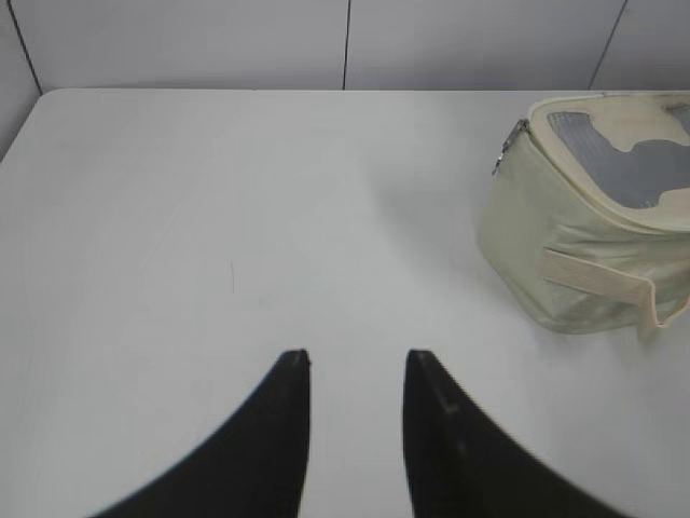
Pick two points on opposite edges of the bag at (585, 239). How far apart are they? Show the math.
Physical size ≈ 19.1 cm
Edges: (585, 96), (585, 334)
Size in the image = 334 - 96 = 238 px
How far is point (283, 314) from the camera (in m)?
0.43
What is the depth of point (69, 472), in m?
0.33
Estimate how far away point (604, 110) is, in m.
0.42
